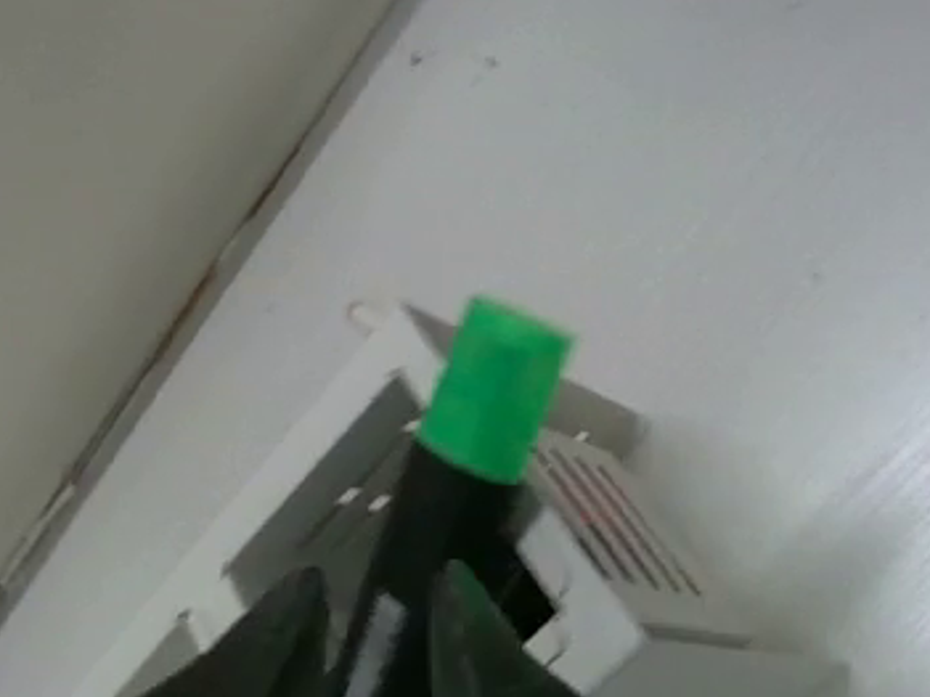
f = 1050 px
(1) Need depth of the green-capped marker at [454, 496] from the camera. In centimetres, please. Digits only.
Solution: 21.9
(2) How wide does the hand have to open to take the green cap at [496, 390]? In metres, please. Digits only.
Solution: 0.023
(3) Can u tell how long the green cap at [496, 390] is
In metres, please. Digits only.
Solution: 0.034
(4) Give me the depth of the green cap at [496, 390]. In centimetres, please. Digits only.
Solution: 21.4
